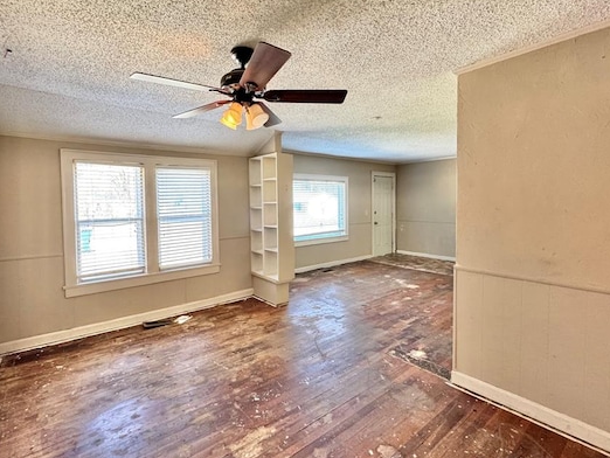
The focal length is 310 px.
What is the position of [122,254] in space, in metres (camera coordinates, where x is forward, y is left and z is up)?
(3.46, 2.16, -0.29)

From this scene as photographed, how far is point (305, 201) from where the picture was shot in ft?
20.1

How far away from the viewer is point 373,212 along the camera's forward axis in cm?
745

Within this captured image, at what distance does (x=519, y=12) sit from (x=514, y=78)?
556 mm

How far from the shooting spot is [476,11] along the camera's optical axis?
61.8 inches

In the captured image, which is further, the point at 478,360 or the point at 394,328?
the point at 394,328

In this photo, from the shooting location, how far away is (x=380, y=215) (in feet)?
25.2

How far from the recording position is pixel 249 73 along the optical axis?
154 cm

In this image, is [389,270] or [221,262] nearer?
[221,262]

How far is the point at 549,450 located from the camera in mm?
1917

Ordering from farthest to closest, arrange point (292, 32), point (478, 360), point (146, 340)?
point (146, 340)
point (478, 360)
point (292, 32)

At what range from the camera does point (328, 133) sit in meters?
4.31

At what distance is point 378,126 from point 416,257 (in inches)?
171

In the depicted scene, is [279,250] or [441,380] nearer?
[441,380]

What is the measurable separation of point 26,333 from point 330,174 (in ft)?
17.4

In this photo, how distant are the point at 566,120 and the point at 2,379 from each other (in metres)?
4.41

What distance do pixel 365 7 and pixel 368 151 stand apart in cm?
456

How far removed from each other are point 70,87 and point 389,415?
132 inches

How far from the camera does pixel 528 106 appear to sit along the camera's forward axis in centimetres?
203

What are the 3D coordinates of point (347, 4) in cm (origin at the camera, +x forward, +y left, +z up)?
(143, -20, 108)

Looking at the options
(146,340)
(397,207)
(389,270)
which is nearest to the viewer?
(146,340)

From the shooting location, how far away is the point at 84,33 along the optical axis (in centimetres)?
153

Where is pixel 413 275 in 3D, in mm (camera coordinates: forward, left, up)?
(5878, -1940, -820)
